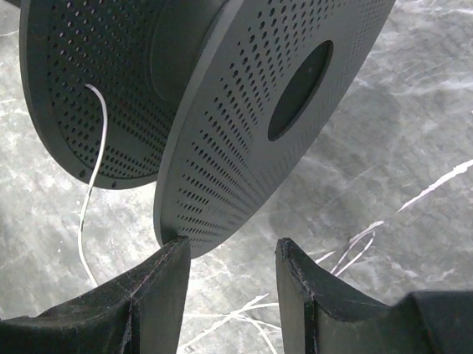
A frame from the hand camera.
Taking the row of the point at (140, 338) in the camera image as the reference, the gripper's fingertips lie above it.
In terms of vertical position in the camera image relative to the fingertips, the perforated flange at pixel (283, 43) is further up.
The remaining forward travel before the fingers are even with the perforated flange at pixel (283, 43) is 40 mm.
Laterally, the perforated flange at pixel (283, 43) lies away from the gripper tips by 18 mm right.
